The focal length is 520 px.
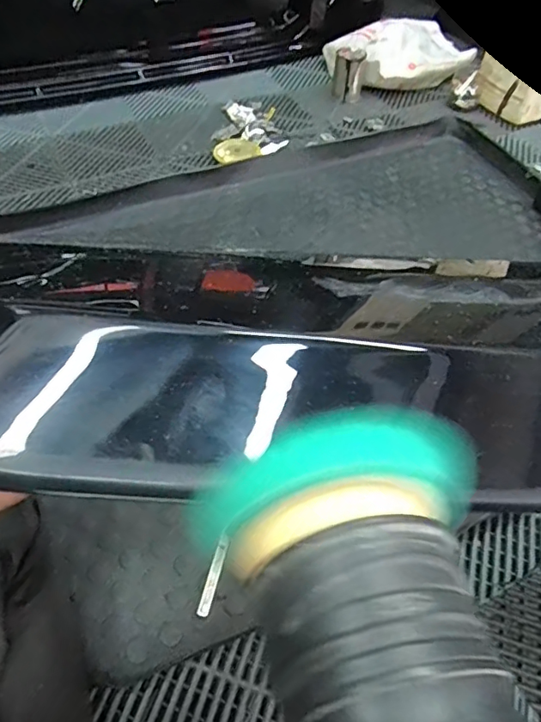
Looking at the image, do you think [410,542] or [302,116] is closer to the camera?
[410,542]

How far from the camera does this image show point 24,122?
1169 millimetres

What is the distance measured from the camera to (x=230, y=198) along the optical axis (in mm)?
1008

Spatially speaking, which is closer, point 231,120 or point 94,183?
point 94,183

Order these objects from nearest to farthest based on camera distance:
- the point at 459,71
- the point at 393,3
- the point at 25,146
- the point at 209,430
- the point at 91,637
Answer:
1. the point at 209,430
2. the point at 91,637
3. the point at 25,146
4. the point at 459,71
5. the point at 393,3

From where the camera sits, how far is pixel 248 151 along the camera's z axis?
1088mm

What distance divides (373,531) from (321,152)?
106.3 cm

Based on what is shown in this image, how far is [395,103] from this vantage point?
128.5cm

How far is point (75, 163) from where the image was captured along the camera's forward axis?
1.080m

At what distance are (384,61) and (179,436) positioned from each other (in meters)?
1.319

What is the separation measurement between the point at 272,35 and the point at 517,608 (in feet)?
4.916

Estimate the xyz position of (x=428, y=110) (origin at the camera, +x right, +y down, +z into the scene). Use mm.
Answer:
(386, -613, 1272)

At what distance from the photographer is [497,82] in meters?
1.204

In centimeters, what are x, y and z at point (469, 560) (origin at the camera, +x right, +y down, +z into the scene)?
(22.7, 22.8, 59.4)

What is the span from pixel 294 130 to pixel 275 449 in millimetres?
1136

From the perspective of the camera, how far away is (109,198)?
3.137 feet

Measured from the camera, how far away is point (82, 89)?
124.1cm

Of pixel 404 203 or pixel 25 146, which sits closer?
pixel 404 203

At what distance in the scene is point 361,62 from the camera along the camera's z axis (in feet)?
3.984

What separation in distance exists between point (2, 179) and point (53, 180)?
100 mm

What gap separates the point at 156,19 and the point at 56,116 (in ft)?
1.918

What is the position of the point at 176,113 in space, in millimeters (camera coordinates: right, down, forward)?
(-221, -581, 1220)

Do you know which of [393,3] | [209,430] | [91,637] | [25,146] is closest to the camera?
[209,430]
